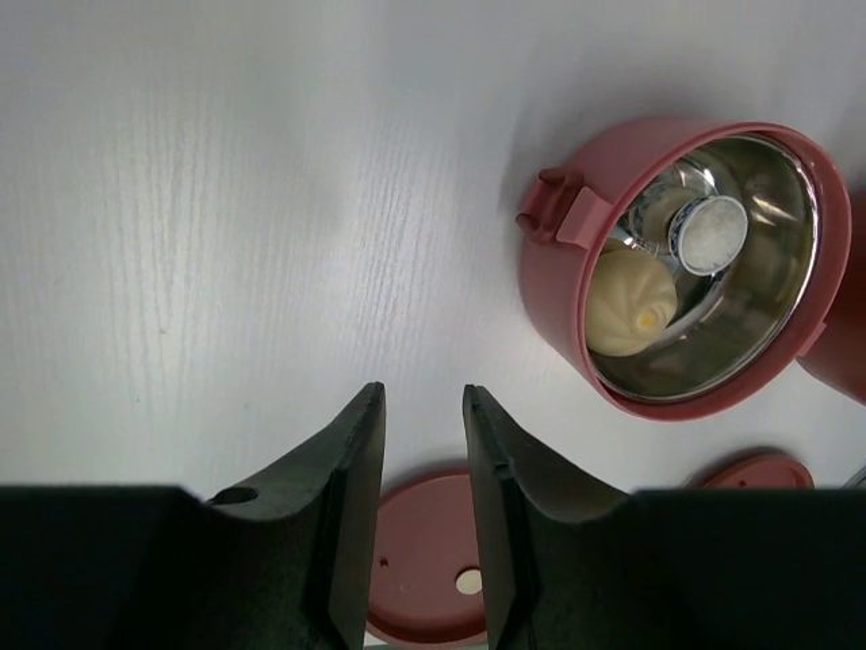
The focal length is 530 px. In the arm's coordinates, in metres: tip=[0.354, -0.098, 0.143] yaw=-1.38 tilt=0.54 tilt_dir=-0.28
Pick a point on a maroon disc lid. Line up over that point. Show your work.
Maroon disc lid: pixel (425, 581)
Where the gripper would land: (363, 273)
Gap right in the image ≈ 0.033 m
Gap up in the image ≈ -0.216 m
Image right, in the arm's axes = (cos(yaw), sin(yaw)) = (cos(-1.38), sin(-1.38)) = (0.190, -0.982)
Image up, in the arm's axes = (-sin(yaw), cos(yaw)) = (0.982, 0.190)
Move = gap right × image right + gap up × image up = 0.033 × (0.190, -0.982) + (-0.216) × (0.982, 0.190) = (-0.206, -0.073) m
New position = tip + move = (0.354, -0.098) + (-0.206, -0.073) = (0.148, -0.171) m
Distance to move = √((-0.206)² + (-0.073)²) = 0.219 m
Lined up to begin with (within 0.02 m)? 0.219 ≥ 0.02, so no
